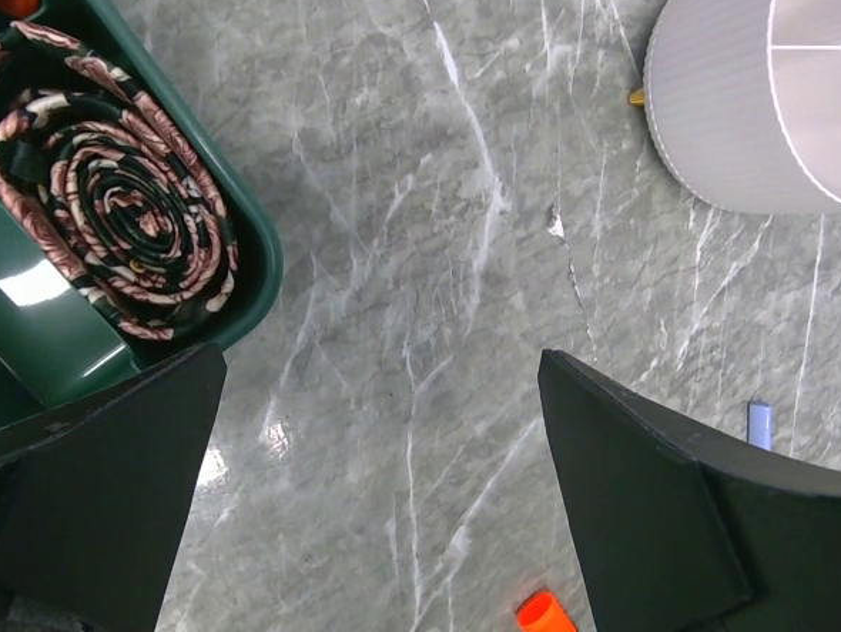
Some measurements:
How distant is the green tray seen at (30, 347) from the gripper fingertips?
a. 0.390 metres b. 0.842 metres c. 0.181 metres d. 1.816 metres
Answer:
c
